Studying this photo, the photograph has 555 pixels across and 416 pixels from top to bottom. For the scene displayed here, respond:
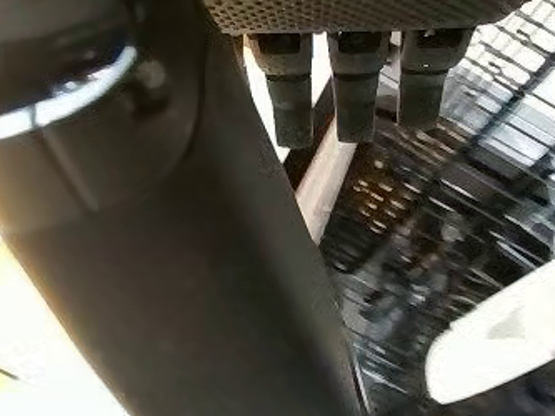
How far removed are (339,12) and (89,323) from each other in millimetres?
56

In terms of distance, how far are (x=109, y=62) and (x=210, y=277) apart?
0.026 metres

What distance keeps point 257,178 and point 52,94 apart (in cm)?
2.4

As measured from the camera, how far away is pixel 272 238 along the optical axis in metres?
0.065

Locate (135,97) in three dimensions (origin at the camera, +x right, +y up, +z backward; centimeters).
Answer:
(-1.3, 1.1, -4.9)

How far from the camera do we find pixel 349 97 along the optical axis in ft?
0.495

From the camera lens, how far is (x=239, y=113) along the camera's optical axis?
58mm

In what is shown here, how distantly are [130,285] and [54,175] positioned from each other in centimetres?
1.5

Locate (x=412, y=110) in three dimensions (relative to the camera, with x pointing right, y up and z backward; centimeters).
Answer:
(4.1, 3.0, -15.2)

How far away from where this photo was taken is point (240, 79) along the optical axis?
0.061 m

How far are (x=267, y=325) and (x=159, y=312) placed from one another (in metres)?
0.014

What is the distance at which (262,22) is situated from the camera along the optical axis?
0.267 ft

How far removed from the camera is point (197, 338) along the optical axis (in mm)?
64

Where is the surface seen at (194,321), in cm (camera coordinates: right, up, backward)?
(-1.0, -1.4, -6.3)

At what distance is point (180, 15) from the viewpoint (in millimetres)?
53

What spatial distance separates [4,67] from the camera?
51mm

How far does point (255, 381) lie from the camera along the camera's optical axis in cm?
7.1
